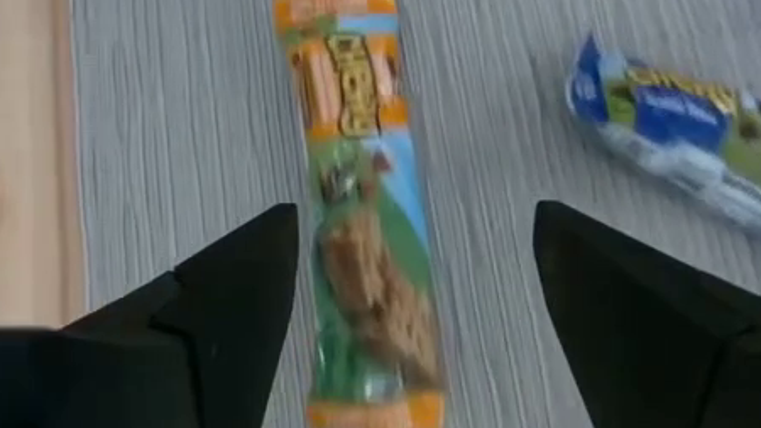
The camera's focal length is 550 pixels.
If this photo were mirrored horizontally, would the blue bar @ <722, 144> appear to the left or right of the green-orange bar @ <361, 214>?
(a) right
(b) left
b
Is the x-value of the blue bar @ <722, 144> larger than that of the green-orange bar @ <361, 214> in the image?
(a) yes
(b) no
a
